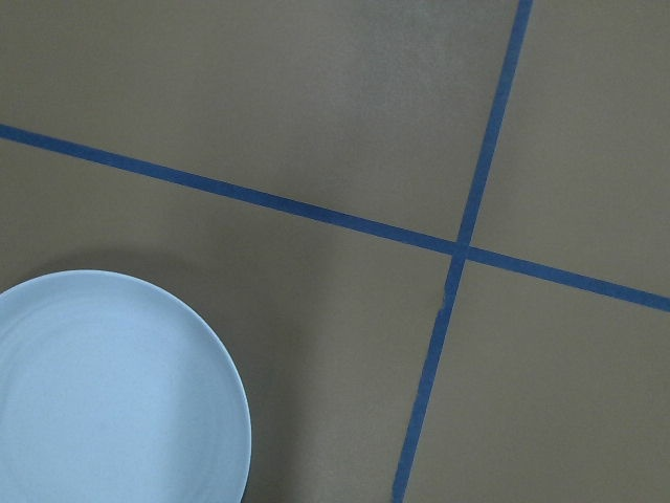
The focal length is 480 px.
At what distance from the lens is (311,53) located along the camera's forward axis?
0.361 m

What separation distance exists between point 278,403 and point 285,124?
0.678ft

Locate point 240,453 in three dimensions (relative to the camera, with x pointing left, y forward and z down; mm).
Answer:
(67, 335, 141)

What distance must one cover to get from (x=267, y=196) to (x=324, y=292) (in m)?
0.083

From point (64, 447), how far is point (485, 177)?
14.39 inches

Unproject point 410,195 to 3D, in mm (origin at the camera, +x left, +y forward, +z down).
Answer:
(-55, 358, -40)

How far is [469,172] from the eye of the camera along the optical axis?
1.176ft

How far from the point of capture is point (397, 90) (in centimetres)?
36.0

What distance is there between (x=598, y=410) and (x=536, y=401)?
0.150 ft

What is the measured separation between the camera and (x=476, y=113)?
359 mm

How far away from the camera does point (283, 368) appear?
1.168ft

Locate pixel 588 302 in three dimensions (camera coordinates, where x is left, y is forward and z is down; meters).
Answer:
(-0.186, 0.355, 0.038)

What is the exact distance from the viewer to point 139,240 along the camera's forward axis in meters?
0.359

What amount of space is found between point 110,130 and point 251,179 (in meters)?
0.112

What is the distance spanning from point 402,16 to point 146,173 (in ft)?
0.735

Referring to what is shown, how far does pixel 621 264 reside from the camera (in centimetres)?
35.6

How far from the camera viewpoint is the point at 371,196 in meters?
0.358

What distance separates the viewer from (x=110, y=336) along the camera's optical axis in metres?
0.352
